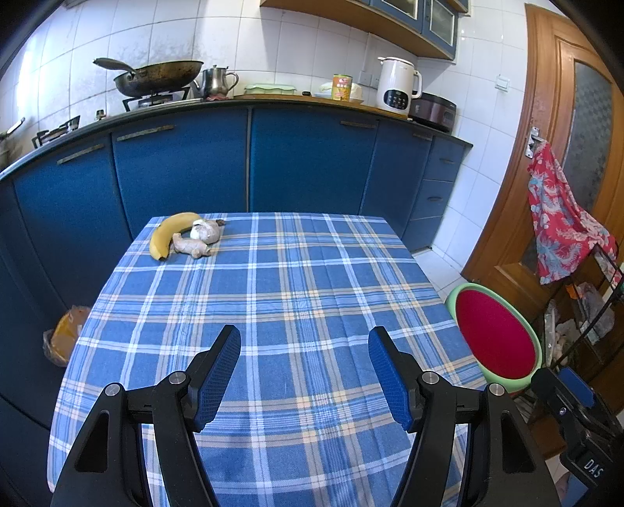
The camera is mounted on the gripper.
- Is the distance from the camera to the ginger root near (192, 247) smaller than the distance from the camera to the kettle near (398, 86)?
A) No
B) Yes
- B) Yes
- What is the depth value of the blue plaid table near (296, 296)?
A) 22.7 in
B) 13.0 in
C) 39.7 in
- B) 13.0 in
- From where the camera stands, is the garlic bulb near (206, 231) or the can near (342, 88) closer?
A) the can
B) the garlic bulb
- B) the garlic bulb
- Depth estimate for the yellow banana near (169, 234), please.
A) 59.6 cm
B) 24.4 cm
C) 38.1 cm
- C) 38.1 cm
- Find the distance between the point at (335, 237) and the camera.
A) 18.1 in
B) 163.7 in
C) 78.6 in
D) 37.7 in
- A) 18.1 in
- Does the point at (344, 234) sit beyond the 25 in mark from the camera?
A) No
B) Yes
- A) No
